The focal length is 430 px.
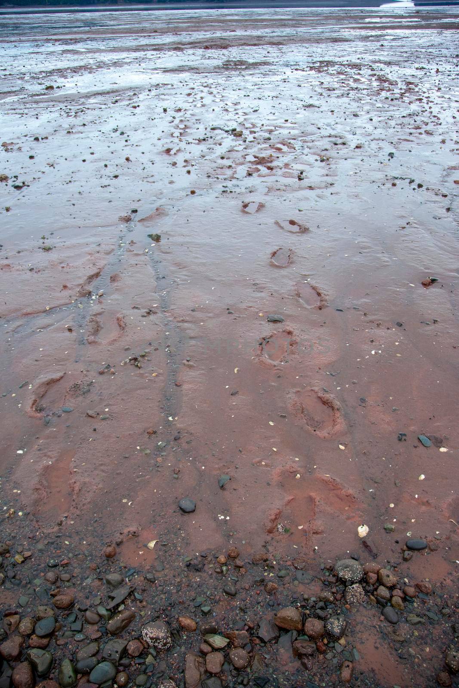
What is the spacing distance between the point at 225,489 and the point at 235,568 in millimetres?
562

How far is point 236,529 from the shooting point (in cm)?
282

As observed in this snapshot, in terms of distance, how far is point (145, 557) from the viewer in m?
2.66

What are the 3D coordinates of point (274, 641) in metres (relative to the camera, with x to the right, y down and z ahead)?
(0.24, 1.58, 2.27)

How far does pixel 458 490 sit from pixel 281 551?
1.37 metres

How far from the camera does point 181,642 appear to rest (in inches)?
89.0

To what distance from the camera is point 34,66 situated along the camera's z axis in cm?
1877

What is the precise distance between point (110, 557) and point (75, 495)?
22.8 inches

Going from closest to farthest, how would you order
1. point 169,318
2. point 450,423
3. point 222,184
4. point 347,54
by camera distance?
point 450,423
point 169,318
point 222,184
point 347,54

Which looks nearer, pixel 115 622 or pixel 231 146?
pixel 115 622

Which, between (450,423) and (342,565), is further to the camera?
(450,423)

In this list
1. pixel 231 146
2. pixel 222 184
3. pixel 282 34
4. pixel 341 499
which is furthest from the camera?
pixel 282 34

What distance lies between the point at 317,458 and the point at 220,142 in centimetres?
817

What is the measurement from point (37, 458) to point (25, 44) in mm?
29801

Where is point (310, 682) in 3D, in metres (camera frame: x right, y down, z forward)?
(0.40, 1.68, 2.12)

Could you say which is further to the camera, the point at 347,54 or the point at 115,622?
the point at 347,54

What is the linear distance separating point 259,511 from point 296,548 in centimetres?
34

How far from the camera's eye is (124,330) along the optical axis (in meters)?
4.50

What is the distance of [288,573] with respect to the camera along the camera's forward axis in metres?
2.57

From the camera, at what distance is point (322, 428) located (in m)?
3.51

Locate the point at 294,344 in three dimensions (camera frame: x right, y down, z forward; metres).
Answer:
(0.66, 0.00, 4.31)

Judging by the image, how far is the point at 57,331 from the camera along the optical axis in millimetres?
4543

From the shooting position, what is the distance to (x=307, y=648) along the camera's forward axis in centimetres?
223
